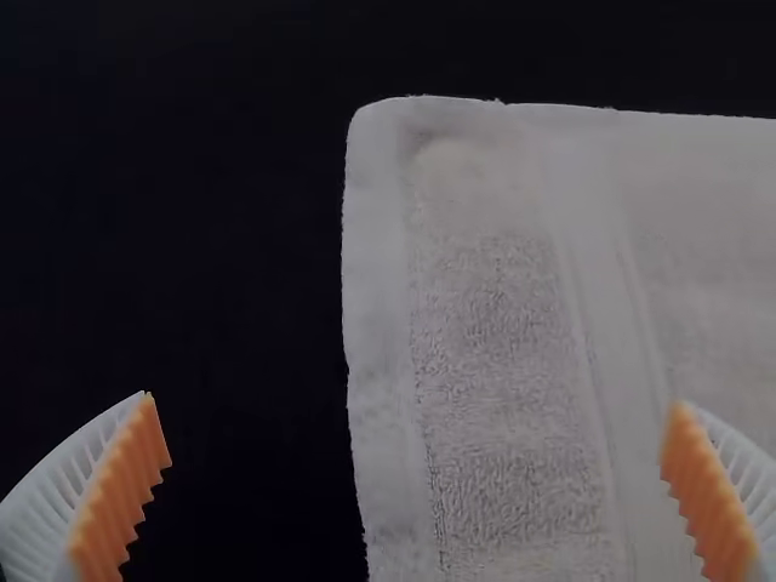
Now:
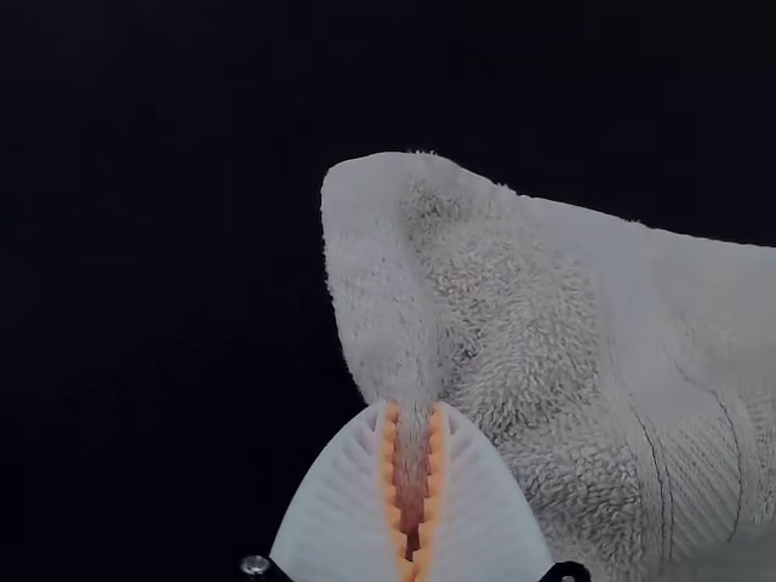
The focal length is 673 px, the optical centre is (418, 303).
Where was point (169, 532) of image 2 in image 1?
out of view
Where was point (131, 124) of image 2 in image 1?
[184, 164]
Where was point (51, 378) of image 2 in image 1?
hidden
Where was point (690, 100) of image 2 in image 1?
out of view
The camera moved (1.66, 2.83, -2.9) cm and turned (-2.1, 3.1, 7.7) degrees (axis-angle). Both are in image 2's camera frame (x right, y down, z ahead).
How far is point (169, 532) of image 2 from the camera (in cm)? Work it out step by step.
Match in image 1: out of view, so can't triangulate
Estimated depth ≈ 17.3 cm
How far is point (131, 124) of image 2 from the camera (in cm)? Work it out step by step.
Match in image 1: (184, 164)
Lens distortion: too large to triangulate
Estimated depth ≈ 24.0 cm
